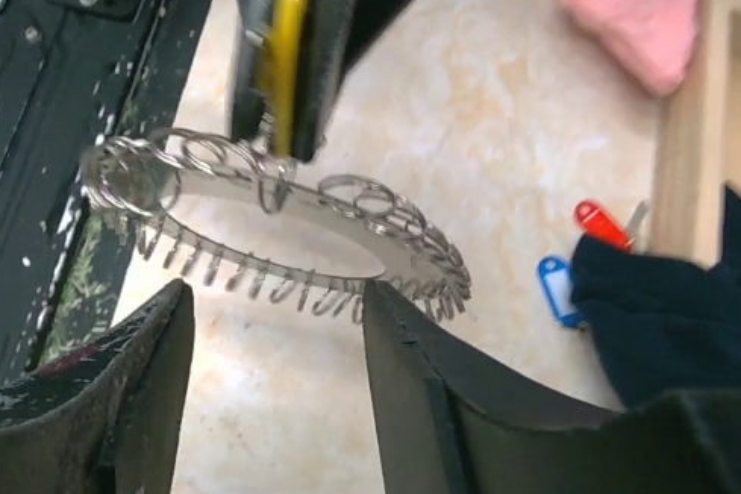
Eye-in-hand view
(1) Would moving the gripper 10 cm in its pointing direction leave it still before the red-tagged key at pixel (x=597, y=223)?
Solution: yes
(2) so is the red-tagged key at pixel (x=597, y=223) left of the tool tip or what
Solution: no
(3) Is the yellow-tagged key at pixel (x=282, y=47) on the gripper's line, within 4 cm?
Solution: no
